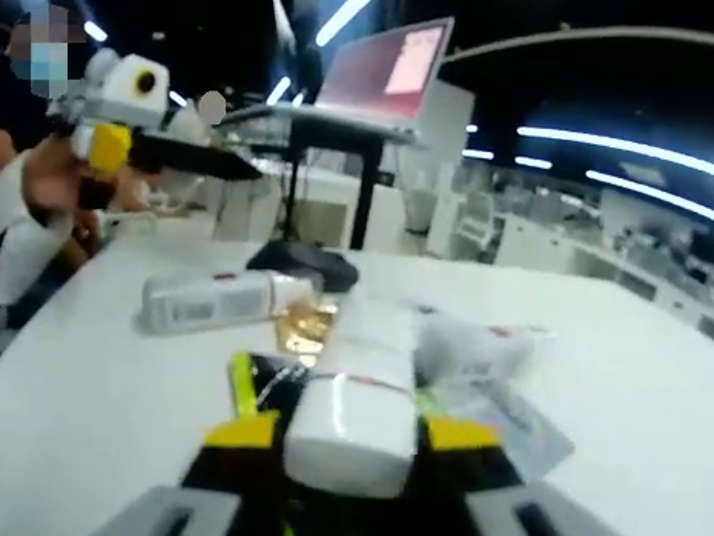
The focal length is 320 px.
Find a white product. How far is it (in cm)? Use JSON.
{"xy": [183, 301], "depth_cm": 16.7}
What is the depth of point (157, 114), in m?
0.234
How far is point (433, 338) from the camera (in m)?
0.181
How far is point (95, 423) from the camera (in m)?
0.093
